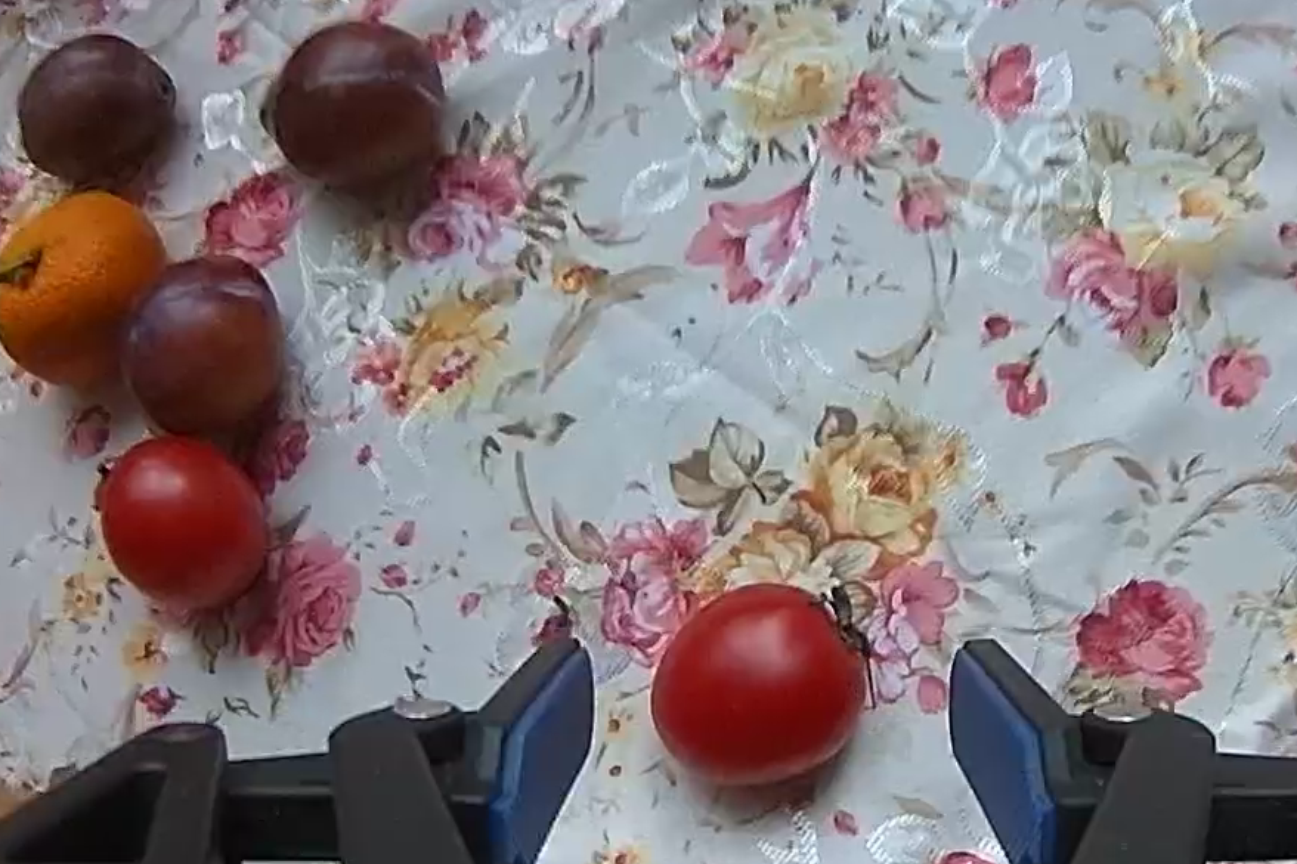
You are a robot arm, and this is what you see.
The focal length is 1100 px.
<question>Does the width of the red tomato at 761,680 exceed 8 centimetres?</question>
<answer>No</answer>
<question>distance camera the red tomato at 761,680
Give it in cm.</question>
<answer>16.9</answer>
